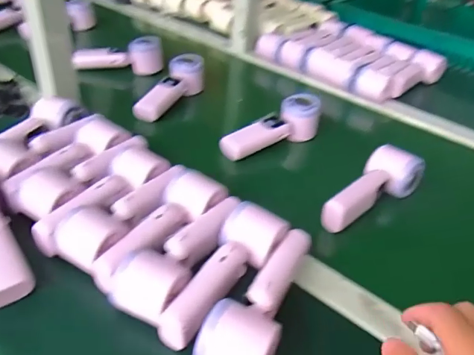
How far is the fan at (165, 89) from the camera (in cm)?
74.5
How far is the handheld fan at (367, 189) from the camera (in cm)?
54.7
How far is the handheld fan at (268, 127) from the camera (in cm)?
66.1
